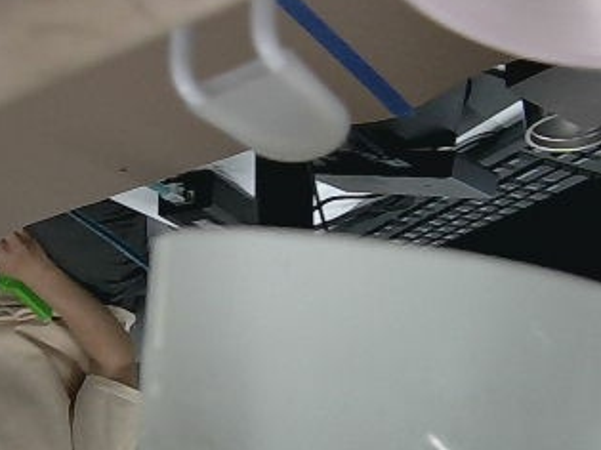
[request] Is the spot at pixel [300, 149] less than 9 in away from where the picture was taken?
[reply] Yes
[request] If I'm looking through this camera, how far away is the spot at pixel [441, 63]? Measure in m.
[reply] Approximately 0.420 m
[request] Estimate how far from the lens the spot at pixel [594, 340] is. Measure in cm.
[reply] Approximately 11.5 cm
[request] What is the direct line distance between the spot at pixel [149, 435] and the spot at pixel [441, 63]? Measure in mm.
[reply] Approximately 325 mm
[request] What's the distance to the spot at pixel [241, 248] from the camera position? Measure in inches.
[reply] Approximately 4.5 in
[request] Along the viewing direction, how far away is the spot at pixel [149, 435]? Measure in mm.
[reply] Approximately 126 mm
